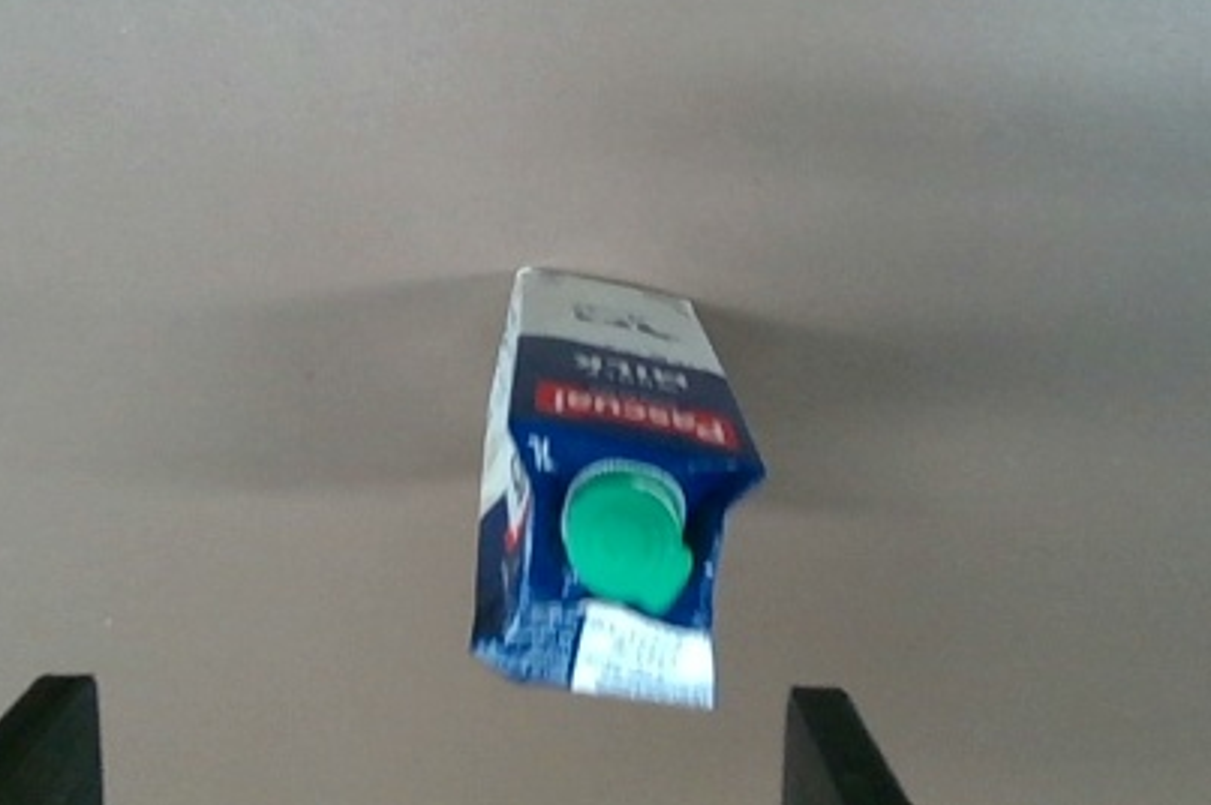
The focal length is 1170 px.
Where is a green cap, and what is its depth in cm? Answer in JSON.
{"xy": [623, 509], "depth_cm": 30.3}
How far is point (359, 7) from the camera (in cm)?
47.0
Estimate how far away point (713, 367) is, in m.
0.40
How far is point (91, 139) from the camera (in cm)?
48.5
